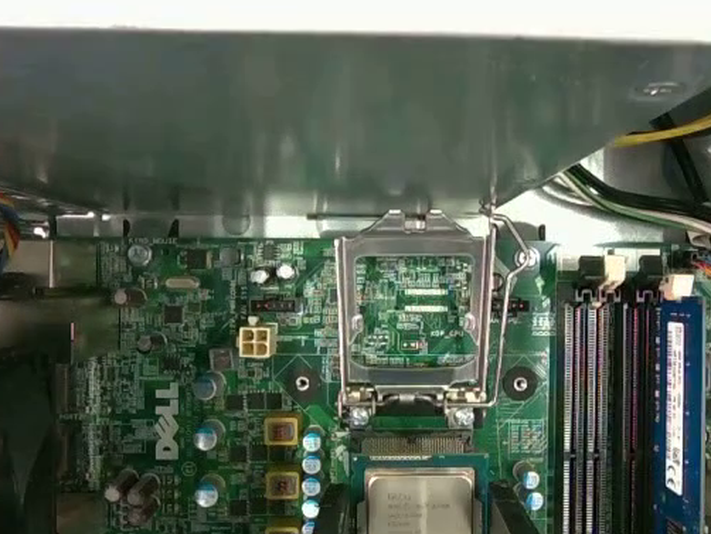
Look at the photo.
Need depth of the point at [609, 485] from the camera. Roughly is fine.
The camera depth at the point at [609, 485] is 19cm.
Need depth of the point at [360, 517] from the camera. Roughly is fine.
The camera depth at the point at [360, 517] is 15cm.
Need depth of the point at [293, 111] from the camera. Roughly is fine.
The camera depth at the point at [293, 111] is 8cm.
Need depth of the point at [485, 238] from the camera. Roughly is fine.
The camera depth at the point at [485, 238] is 17cm.
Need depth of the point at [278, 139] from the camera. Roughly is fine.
The camera depth at the point at [278, 139] is 9cm.
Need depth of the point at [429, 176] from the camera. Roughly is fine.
The camera depth at the point at [429, 176] is 12cm.
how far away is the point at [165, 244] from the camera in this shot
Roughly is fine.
The point at [165, 244] appears at a camera distance of 20cm.
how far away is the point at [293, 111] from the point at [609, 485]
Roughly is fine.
From the point at [609, 485] to the point at [293, 111] it is 17cm.
